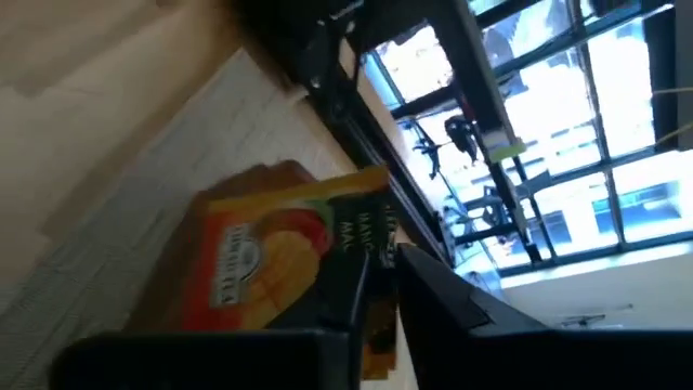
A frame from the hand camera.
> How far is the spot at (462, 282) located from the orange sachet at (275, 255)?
Looks like 6.9 cm.
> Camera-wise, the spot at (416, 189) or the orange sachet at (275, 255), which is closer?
the orange sachet at (275, 255)
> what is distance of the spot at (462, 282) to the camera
It's 7.7 cm away.
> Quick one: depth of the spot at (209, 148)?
Around 20.6 cm.
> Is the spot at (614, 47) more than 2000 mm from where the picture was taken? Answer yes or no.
yes
